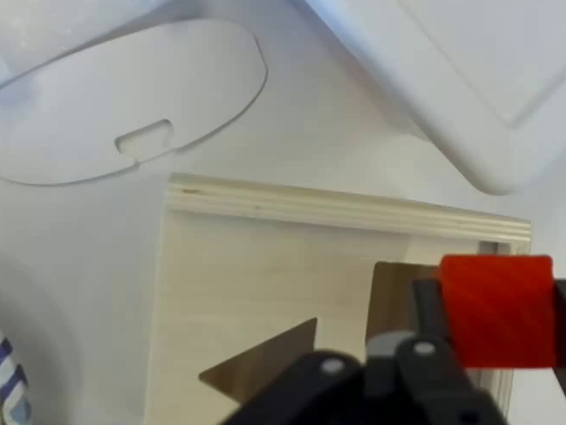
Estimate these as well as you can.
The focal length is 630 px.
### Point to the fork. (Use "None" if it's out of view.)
None

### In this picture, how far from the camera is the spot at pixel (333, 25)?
255 mm

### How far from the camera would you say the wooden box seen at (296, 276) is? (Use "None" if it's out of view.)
232 mm

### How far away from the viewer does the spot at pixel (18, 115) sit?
340 mm

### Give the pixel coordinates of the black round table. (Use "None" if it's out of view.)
None

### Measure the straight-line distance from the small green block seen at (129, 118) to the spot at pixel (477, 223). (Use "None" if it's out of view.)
None

